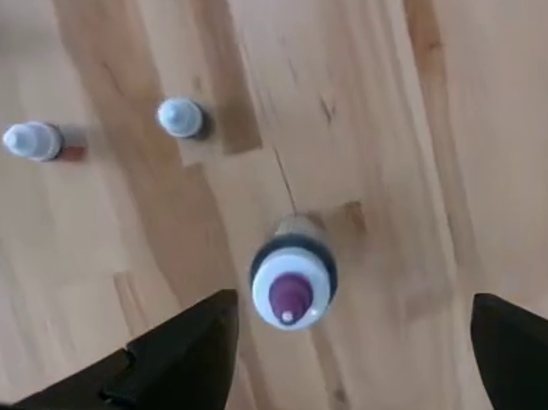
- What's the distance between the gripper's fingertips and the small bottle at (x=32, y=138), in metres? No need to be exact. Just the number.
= 0.18
